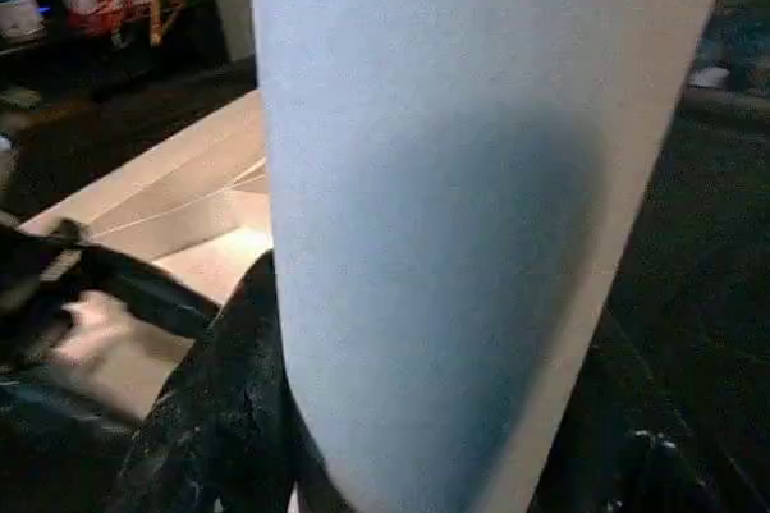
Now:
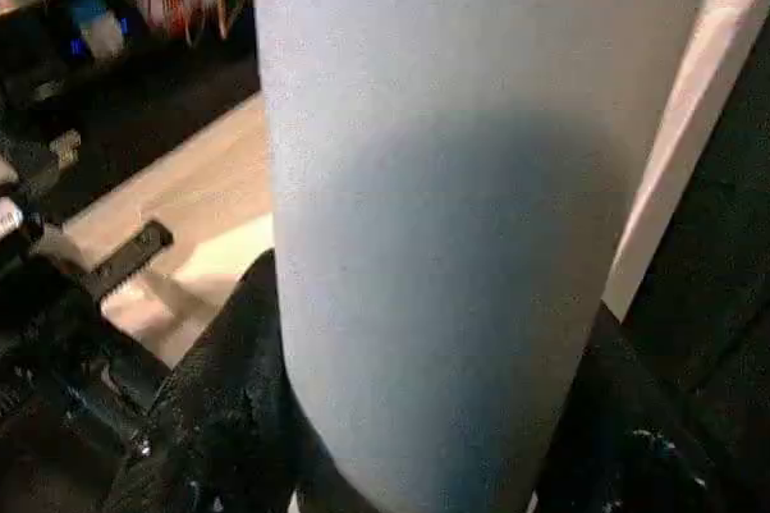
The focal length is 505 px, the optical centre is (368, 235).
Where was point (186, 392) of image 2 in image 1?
on the gripper
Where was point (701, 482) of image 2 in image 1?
on the gripper
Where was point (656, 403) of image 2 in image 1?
on the gripper
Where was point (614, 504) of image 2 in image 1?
on the gripper
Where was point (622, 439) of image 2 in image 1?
on the gripper
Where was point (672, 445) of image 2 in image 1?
on the gripper
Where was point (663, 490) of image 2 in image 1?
on the gripper
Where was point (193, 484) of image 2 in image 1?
on the gripper
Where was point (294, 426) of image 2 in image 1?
on the gripper
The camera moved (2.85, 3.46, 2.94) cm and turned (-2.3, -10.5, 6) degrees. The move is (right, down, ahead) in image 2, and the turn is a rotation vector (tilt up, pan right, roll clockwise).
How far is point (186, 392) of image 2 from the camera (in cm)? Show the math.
Same point in image 1: it moves with the camera, so can't triangulate
Depth ≈ 6.4 cm
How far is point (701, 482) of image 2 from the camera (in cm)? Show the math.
Same point in image 1: it moves with the camera, so can't triangulate
Depth ≈ 5.5 cm
